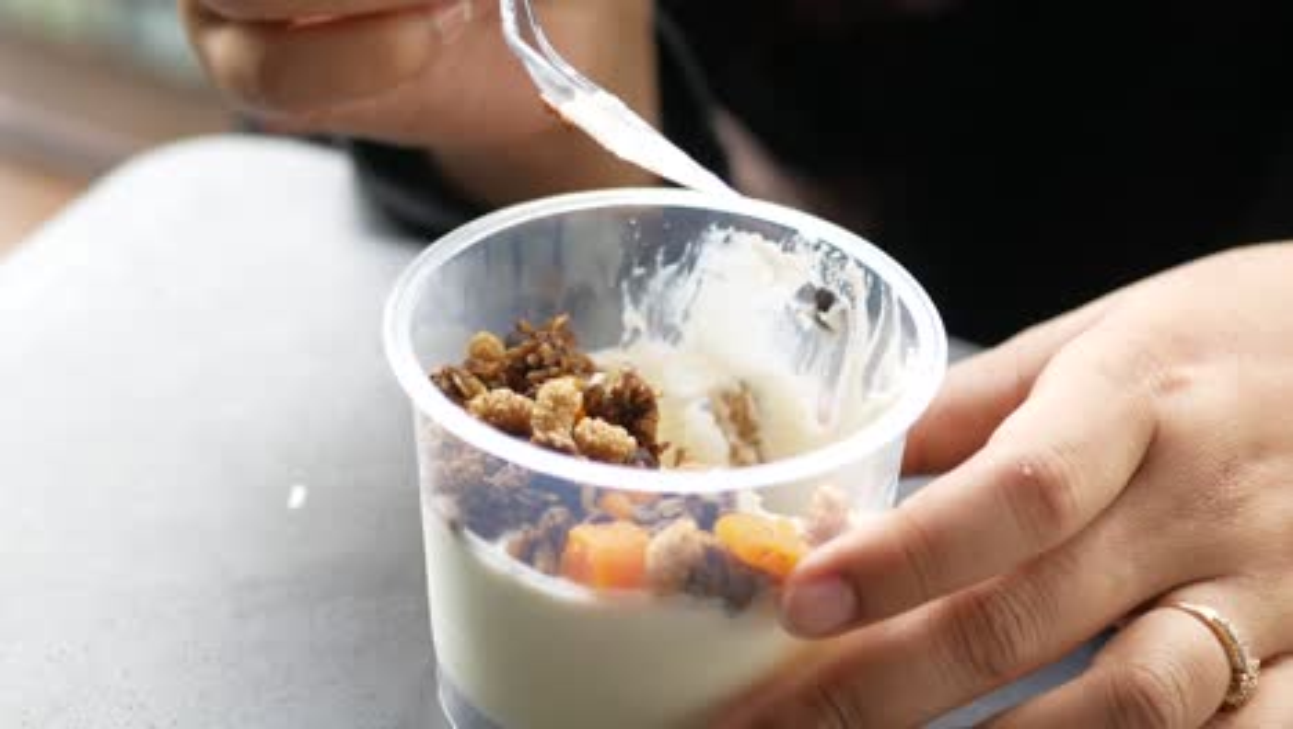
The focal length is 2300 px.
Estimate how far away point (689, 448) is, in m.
0.421
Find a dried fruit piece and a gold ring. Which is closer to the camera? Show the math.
Dried fruit piece: pixel (606, 556), depth ≈ 34.8 cm
Gold ring: pixel (1233, 653), depth ≈ 38.6 cm
Compare the depths: 34.8 < 38.6
Answer: dried fruit piece
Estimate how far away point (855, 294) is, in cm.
40.3
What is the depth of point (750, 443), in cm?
42.3
